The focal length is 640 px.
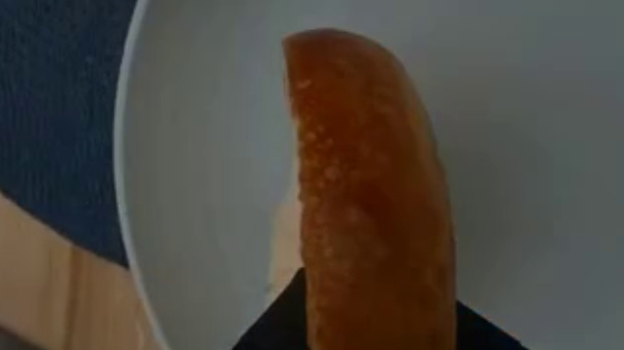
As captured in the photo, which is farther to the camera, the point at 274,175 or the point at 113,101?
the point at 113,101

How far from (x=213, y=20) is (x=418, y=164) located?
0.100m

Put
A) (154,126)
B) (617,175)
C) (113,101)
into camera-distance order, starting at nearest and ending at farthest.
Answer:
(617,175), (154,126), (113,101)

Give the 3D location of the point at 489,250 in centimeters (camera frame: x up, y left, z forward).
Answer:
(-1.9, -4.5, 16.1)

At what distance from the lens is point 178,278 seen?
0.582 feet

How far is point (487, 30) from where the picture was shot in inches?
5.85

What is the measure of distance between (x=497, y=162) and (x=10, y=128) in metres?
0.167

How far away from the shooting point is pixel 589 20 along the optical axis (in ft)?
0.458

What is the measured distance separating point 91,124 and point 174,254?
2.38 inches

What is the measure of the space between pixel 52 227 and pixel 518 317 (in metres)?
0.161

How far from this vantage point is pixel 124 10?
0.192 m

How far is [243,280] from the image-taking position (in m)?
0.180

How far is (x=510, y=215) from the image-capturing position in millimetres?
157

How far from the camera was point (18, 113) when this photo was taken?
22.1 centimetres

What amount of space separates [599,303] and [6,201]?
0.203 metres

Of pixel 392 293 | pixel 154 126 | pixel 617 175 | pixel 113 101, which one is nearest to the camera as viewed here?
pixel 392 293

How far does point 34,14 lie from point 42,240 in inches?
3.22

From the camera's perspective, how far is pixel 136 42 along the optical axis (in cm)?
15.6

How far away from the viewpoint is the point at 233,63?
16.5 cm

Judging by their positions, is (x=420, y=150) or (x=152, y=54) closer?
(x=420, y=150)

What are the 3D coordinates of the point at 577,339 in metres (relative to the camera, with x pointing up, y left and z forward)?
(-0.041, -0.065, 0.156)

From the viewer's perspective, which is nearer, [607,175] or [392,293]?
[392,293]

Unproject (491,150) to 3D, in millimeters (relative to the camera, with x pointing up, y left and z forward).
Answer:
(6, -43, 155)
